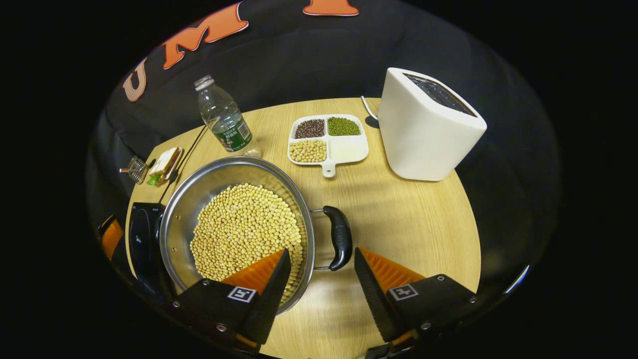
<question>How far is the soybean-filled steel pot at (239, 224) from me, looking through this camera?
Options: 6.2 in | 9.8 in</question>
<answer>9.8 in</answer>
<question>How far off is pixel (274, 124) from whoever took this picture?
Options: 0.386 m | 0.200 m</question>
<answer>0.386 m</answer>
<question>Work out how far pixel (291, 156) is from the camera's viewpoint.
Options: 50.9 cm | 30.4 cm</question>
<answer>30.4 cm</answer>
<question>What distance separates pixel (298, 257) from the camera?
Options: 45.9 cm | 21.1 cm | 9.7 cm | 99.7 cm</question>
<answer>21.1 cm</answer>
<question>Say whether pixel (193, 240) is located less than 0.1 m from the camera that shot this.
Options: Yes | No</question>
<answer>No</answer>
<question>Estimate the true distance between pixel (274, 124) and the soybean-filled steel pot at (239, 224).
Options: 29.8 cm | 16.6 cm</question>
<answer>29.8 cm</answer>
